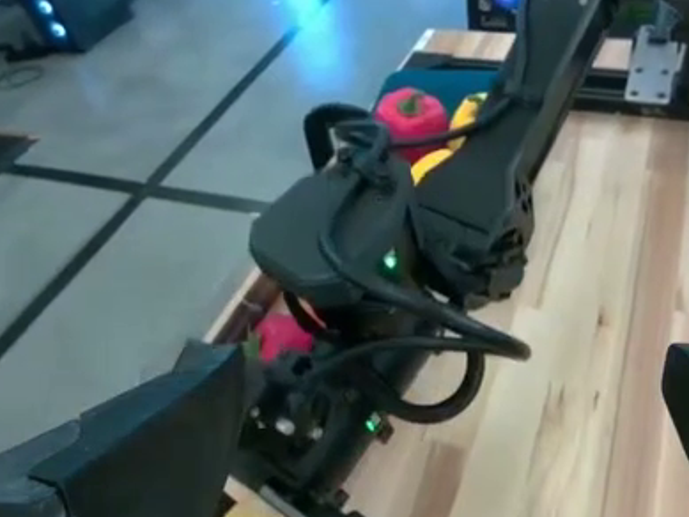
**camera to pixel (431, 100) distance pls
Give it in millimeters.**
628 mm.

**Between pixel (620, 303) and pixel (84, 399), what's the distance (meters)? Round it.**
1.52 m.

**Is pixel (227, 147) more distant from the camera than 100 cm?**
Yep.

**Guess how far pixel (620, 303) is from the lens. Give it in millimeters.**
485 mm.

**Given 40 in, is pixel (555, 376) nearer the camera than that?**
Yep.

